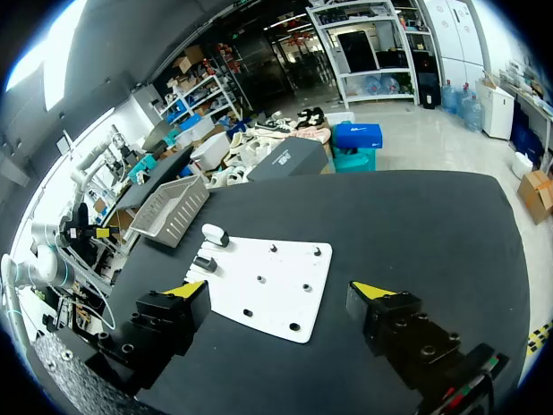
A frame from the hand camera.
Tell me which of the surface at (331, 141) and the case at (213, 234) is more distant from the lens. surface at (331, 141)
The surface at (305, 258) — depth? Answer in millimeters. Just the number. 290
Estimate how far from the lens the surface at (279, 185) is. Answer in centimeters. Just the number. 46.8
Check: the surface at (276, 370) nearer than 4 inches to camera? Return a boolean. False
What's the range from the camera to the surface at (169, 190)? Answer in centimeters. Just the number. 71.5
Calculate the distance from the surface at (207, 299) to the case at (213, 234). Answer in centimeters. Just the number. 28.5
